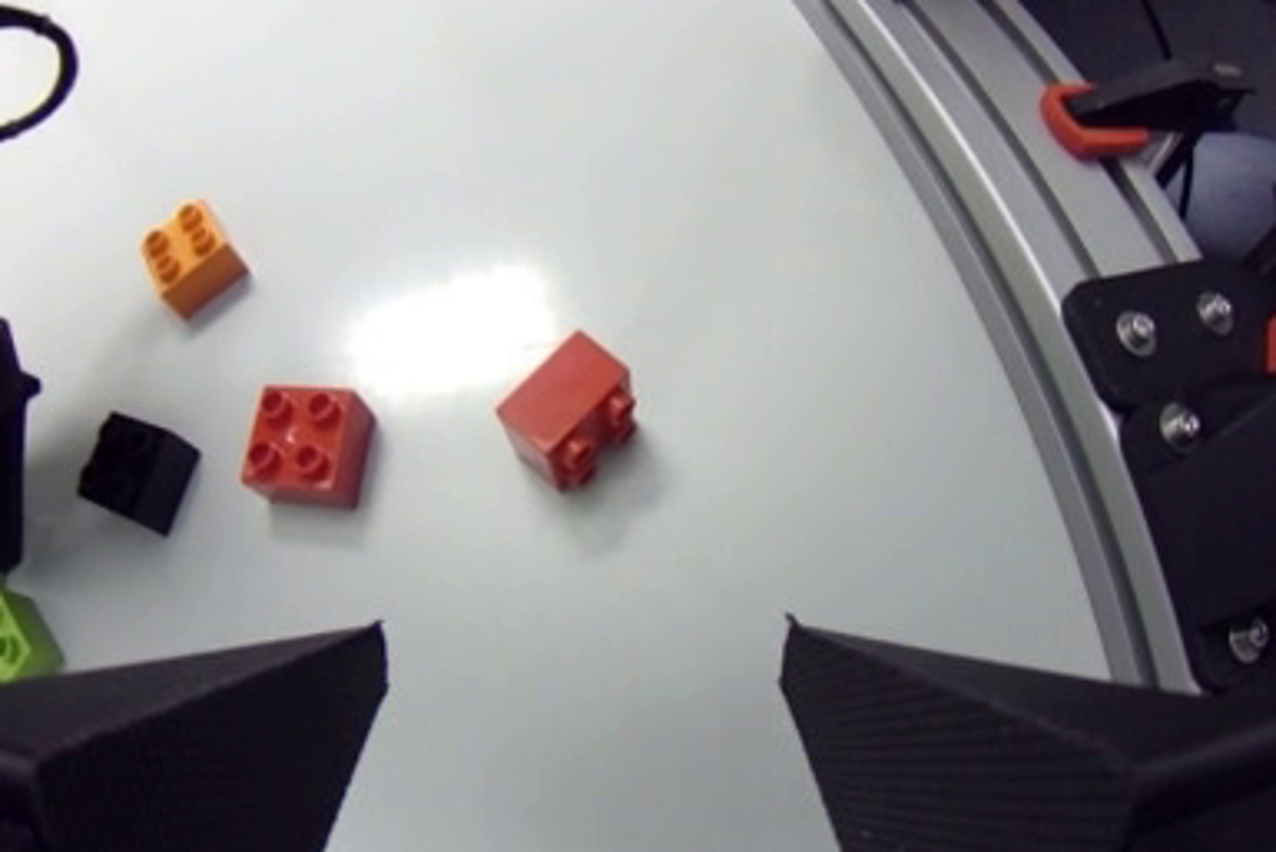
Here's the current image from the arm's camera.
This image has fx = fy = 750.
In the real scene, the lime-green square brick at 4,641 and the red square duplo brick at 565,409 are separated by two hundred four millimetres, point to point.
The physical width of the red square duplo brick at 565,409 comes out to thirty-five millimetres.
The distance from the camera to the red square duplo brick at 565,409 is one hundred ninety-one millimetres.
